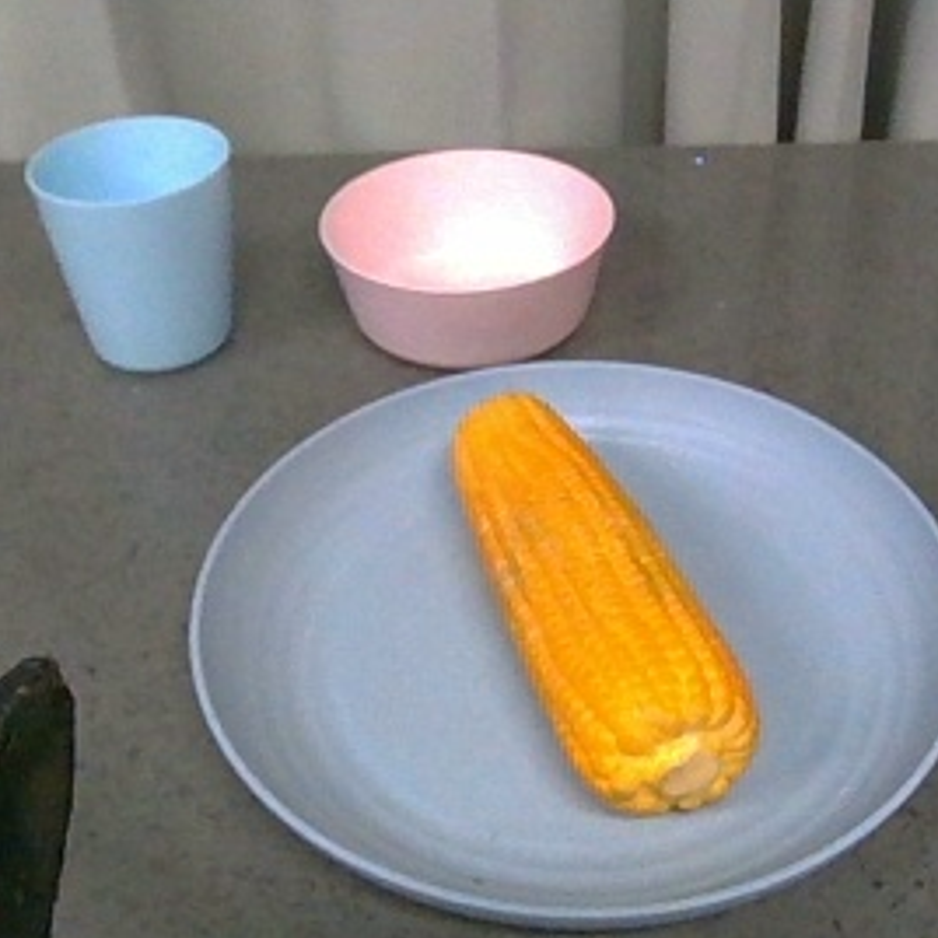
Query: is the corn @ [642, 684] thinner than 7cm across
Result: Yes
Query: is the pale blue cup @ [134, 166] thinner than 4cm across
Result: No
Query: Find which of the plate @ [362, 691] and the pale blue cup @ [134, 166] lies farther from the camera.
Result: The pale blue cup
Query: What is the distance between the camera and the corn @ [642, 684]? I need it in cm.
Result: About 34.9cm
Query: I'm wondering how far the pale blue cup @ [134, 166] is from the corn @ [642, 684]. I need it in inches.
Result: About 12.8in
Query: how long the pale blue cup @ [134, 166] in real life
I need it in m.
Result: About 0.101m
